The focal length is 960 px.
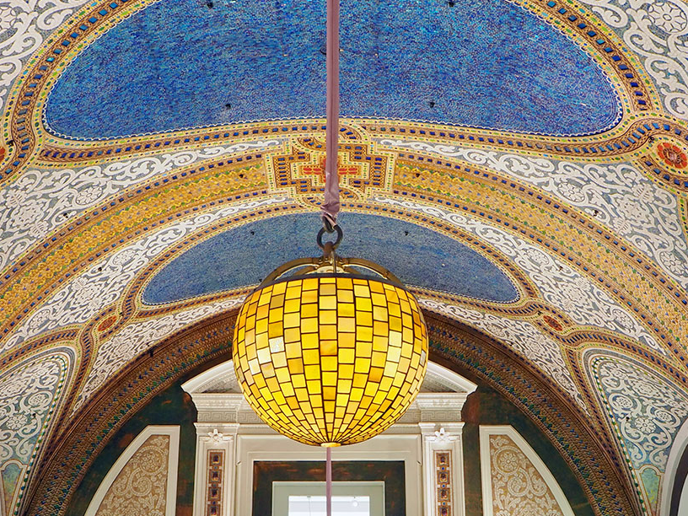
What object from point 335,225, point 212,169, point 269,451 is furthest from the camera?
point 269,451

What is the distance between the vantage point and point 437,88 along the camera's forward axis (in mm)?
6115

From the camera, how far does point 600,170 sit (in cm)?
647

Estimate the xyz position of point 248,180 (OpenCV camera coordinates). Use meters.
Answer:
(-0.75, -0.61, 7.55)

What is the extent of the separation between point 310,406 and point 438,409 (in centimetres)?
745

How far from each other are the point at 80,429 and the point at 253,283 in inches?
98.3

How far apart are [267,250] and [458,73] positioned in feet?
12.5

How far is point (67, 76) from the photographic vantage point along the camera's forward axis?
5.48 metres

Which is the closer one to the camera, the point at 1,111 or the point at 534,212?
the point at 1,111

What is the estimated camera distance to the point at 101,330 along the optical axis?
9.33 metres

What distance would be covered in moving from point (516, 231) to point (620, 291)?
96 cm

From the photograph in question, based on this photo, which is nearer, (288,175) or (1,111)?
(1,111)

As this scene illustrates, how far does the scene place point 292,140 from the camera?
702cm

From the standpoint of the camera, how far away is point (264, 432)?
1055 cm

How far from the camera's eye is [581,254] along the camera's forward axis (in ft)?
25.1

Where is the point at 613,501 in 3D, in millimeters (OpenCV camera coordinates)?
(2903, 2622, 10319)

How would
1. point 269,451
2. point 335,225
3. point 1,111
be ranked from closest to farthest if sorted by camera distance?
point 335,225 < point 1,111 < point 269,451

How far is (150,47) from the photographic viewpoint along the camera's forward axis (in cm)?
545

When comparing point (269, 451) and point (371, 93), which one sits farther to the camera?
point (269, 451)

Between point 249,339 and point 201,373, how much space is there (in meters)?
7.43

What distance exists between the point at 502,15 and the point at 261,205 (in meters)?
3.34

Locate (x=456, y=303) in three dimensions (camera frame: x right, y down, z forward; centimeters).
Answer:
(120, 49, 1025)

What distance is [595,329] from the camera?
8.78 m
